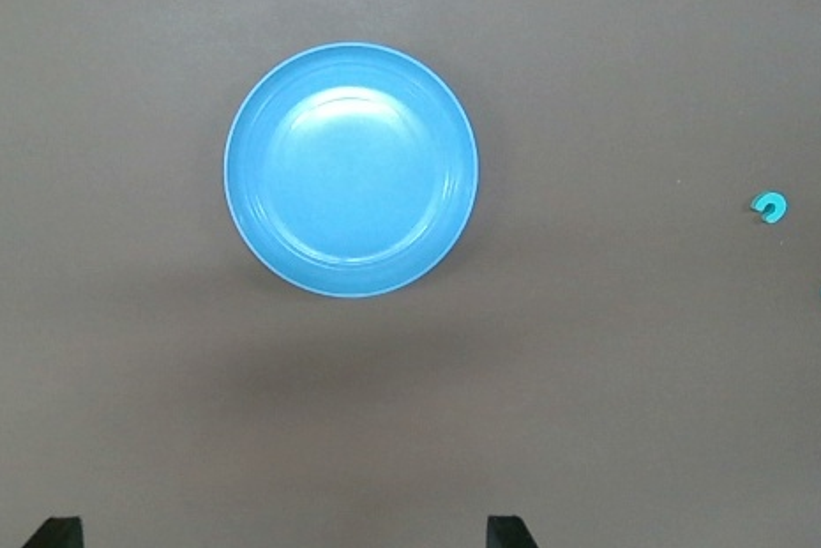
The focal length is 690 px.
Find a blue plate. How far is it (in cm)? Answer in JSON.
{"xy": [350, 170], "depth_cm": 55.1}
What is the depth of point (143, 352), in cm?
59.1
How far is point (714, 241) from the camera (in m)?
0.569
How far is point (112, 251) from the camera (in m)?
0.571
